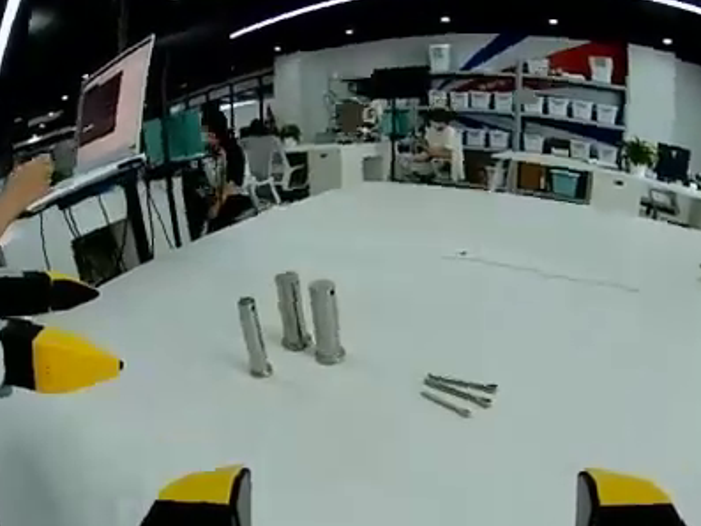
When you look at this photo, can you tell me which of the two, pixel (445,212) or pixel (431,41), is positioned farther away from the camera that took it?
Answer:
pixel (431,41)
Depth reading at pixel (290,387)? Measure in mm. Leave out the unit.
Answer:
288
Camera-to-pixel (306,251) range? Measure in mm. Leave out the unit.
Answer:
668
